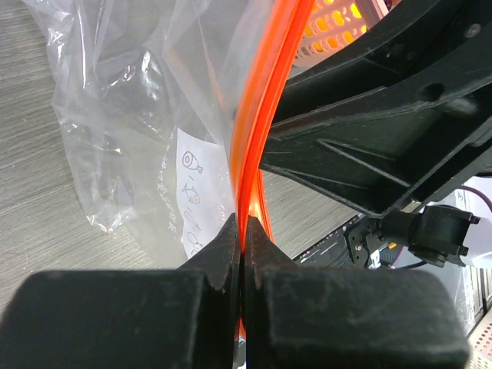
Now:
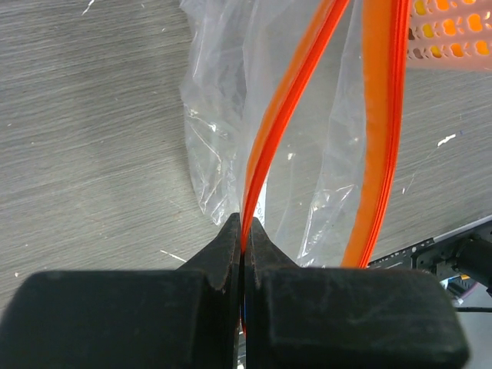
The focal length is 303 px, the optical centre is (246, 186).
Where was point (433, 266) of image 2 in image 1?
[363, 240]
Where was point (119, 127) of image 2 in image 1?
[32, 150]
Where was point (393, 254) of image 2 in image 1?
[327, 236]
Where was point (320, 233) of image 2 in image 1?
hidden
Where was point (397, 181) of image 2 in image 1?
hidden
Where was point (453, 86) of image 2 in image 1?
hidden
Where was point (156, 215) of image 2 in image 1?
[88, 237]
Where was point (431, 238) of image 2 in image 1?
[356, 215]
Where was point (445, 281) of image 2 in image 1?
[376, 253]
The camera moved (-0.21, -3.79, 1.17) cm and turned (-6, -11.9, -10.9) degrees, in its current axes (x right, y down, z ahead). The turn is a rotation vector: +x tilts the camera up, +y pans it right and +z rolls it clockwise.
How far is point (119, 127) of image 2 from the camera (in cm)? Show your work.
Same point in image 1: (32, 150)
Lens distortion: small
Corrected for the turn = (32, 150) rotated by (6, 11.9, 10.9) degrees = (124, 92)
Parallax in y = 92 - 127 = -35 px
Pixels from centre = 92 - 186 = -94 px
Depth = (focal length × move down - pixels from centre × move ahead) / parallax = (303 × (-3.79) - (-94) × 1.17) / (-35) = (-1148.37 - (-109.98)) / (-35) = -1038.39 / (-35) = 29.7 cm
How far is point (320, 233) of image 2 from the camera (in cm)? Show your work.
Same point in image 1: hidden, so can't triangulate
Estimated depth ≈ 39.6 cm
